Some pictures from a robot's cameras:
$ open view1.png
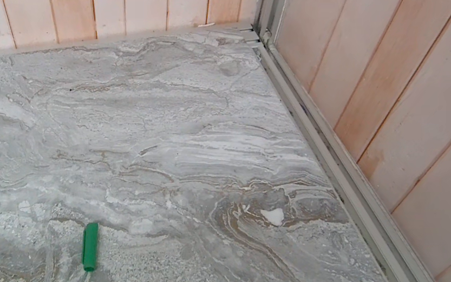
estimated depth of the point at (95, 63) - 499mm
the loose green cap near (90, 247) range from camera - 316mm
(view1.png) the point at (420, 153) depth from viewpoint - 433mm
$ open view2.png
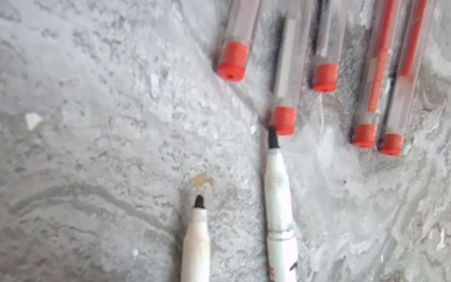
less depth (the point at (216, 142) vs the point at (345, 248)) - the point at (216, 142)
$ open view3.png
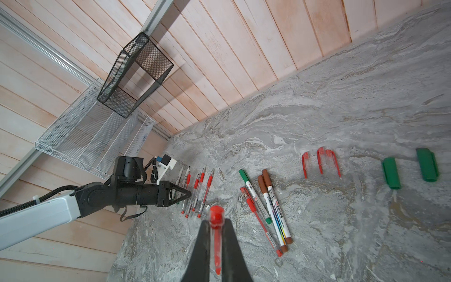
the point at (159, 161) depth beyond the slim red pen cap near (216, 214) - 401mm
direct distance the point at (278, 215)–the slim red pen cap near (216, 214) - 249mm
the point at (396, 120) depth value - 253mm
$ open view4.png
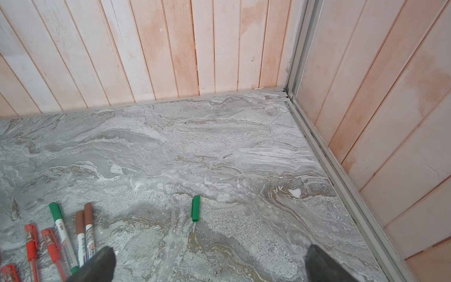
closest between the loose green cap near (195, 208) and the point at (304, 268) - the point at (304, 268)
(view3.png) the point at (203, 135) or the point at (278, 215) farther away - the point at (203, 135)
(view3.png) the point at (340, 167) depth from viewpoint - 271mm
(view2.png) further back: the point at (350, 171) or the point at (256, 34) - the point at (350, 171)
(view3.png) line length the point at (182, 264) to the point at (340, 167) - 405mm
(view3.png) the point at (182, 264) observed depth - 392mm
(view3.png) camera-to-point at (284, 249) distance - 258mm
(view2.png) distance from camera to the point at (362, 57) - 170mm
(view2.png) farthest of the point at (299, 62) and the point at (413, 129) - the point at (413, 129)
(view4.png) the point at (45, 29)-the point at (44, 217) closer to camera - the point at (44, 217)
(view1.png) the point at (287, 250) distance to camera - 366mm
